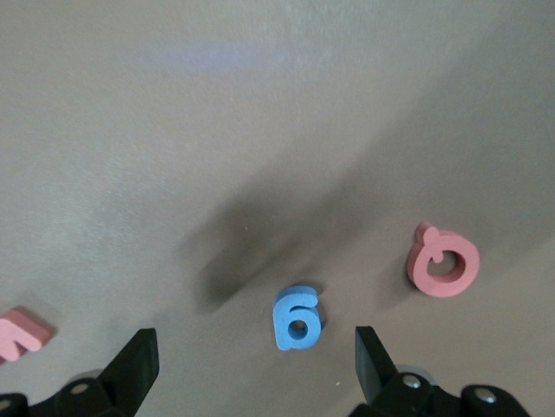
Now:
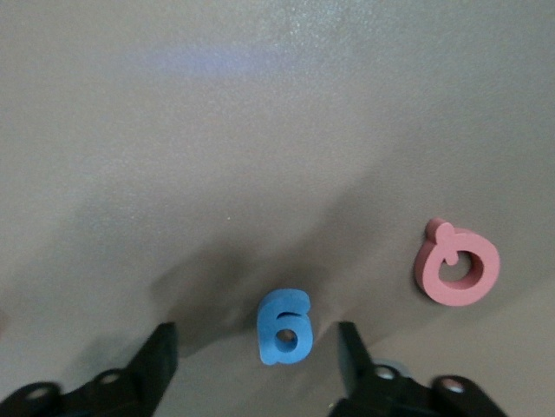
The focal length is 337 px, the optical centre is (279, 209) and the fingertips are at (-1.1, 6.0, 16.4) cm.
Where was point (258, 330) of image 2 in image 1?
[273, 321]
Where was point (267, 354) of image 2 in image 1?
[282, 342]
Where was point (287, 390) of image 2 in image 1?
[299, 370]
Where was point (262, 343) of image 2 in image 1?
[277, 332]
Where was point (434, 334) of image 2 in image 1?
[425, 321]
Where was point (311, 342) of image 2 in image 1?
[319, 331]
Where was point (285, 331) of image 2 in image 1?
[297, 322]
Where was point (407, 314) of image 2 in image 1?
[400, 303]
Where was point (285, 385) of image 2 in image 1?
[297, 366]
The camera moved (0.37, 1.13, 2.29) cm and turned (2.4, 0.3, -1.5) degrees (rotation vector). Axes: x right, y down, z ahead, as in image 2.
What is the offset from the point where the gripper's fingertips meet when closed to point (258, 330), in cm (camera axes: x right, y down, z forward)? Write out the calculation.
Match in image 1: (273, 321)
Lens distortion: small
With the camera's turn undone = (273, 321) rotated by (-2.4, -0.3, 1.5) degrees = (268, 337)
Disparity in x = 268 - 258 = 10 px
Pixels from centre = 268 - 279 = -11 px
Depth = (focal length × move right - pixels from centre × move ahead) / disparity = (337 × 0.37 - (-11) × 2.29) / 10 = (124.69 - (-25.19)) / 10 = 149.88 / 10 = 15.0 cm
Right of the camera = (x - centre x) × depth / focal length = (258 - 279) × 15.0 / 337 = -0.9 cm
Down from the camera = (y - centre y) × depth / focal length = (330 - 209) × 15.0 / 337 = 5.4 cm
Offset = (right, down, depth) - fingertips = (-0.9, 5.4, 15.0) - (-1.1, 6.0, 16.4) = (0.2, -0.6, -1.4) cm
If I closed now, would that point be between the fingertips? yes
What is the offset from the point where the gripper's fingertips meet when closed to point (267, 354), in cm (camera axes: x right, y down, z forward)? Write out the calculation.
Match in image 1: (282, 342)
Lens distortion: small, but there's too little parallax to triangulate reliably
Depth ≈ 14.7 cm
Right of the camera = (x - centre x) × depth / focal length = (267 - 279) × 14.7 / 337 = -0.5 cm
Down from the camera = (y - centre y) × depth / focal length = (354 - 209) × 14.7 / 337 = 6.3 cm
Offset = (right, down, depth) - fingertips = (-0.5, 6.3, 14.7) - (-1.1, 6.0, 16.4) = (0.6, 0.3, -1.7) cm
If I closed now, would that point be between the fingertips? yes
